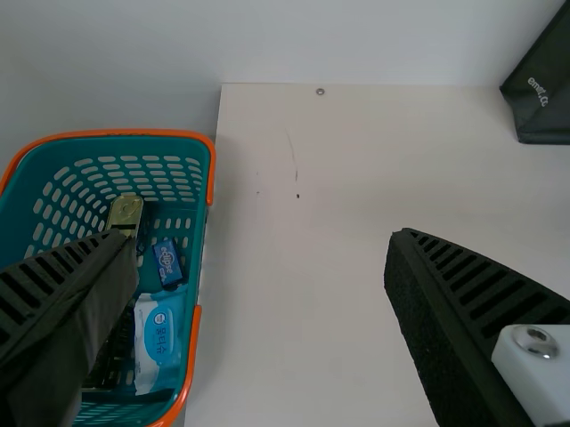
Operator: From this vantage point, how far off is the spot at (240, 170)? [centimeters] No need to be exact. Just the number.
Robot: 52
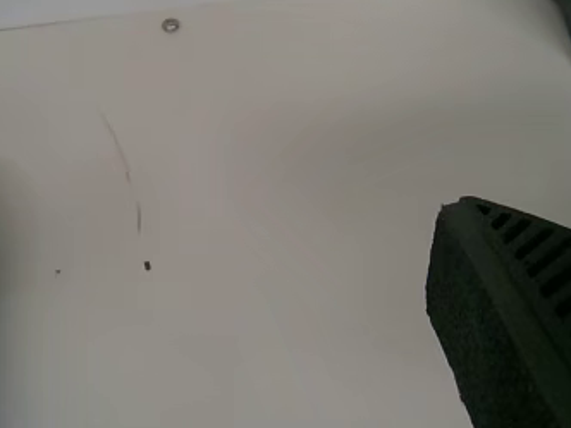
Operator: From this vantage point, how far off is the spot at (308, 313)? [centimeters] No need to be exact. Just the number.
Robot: 43
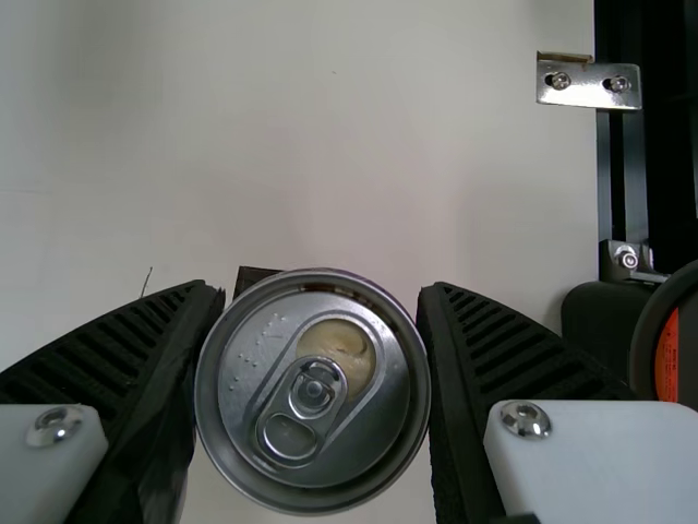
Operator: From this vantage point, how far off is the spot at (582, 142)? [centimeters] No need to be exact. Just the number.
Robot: 28
